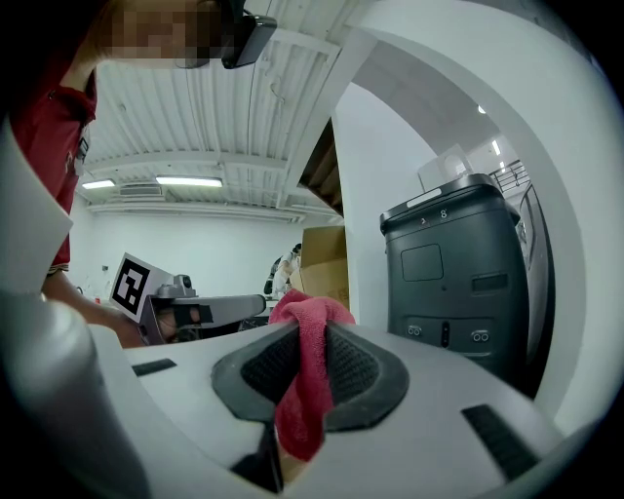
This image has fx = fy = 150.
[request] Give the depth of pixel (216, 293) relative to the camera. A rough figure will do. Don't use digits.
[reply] Two hundred fifty-eight centimetres.
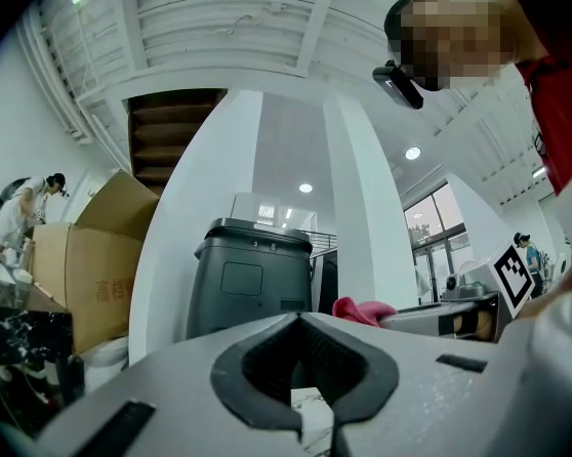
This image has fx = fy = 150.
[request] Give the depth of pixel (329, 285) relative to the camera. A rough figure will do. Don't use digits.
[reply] Ninety centimetres.
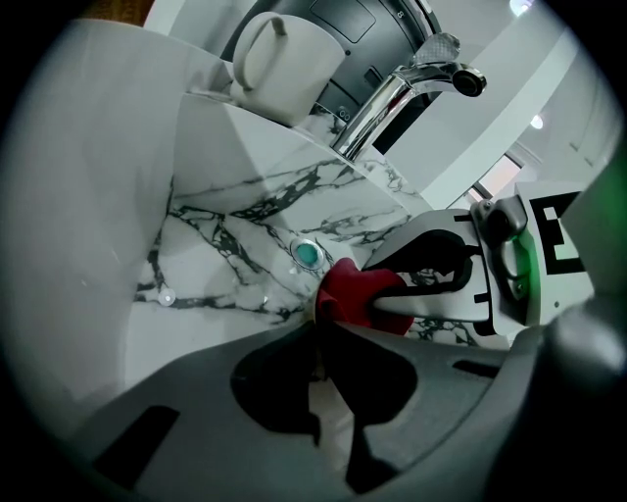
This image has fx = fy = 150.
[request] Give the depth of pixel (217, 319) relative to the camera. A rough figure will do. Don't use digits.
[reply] Eleven centimetres.
